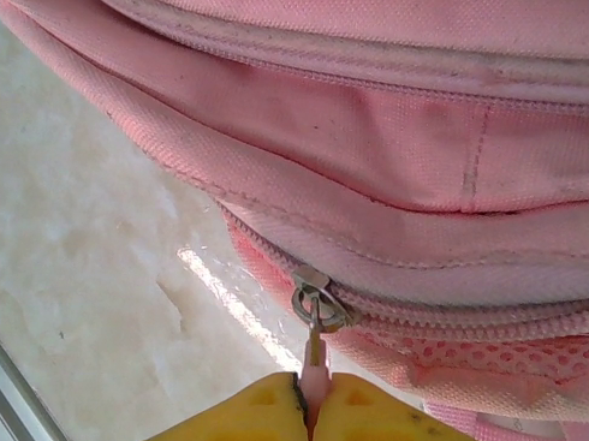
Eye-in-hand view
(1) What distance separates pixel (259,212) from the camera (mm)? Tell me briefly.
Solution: Around 92mm.
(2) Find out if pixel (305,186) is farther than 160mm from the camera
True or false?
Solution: False
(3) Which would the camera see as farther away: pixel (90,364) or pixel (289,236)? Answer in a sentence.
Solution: That's pixel (90,364).
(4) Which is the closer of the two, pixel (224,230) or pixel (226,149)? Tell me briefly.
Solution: Pixel (226,149), by the look of it.
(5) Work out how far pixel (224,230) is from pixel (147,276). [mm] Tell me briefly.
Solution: Approximately 41mm.
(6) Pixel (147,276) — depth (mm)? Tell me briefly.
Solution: About 201mm from the camera.
